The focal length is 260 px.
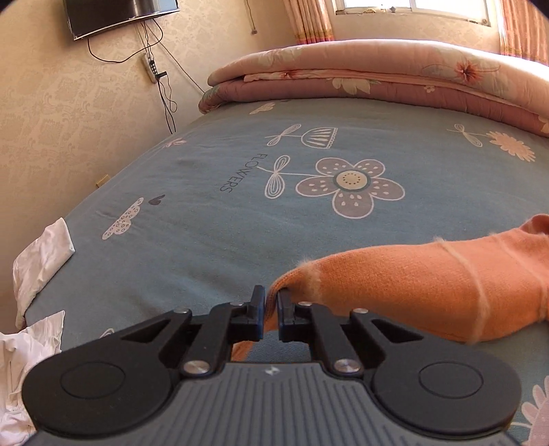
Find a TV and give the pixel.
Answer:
(116,13)

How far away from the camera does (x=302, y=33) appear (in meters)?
1.77

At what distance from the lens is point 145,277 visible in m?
0.35

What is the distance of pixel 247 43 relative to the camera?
176.4cm

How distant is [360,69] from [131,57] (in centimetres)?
124.9

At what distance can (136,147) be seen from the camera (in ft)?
4.19

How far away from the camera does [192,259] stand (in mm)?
354

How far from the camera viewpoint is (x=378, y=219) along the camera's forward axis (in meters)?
0.33

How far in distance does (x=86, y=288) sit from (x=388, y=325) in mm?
474

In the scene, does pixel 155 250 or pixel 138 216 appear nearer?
pixel 155 250

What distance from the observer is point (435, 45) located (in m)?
0.49

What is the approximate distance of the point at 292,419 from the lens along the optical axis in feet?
0.14

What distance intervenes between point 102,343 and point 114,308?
1.076 ft

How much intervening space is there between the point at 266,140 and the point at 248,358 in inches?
19.81

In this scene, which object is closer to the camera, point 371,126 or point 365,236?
point 365,236

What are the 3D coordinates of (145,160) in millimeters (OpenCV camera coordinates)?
(-409, -233, 739)

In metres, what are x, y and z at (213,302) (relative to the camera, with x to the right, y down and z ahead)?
(-0.069, 0.085, 0.293)

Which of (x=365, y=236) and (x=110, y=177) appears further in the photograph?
(x=110, y=177)
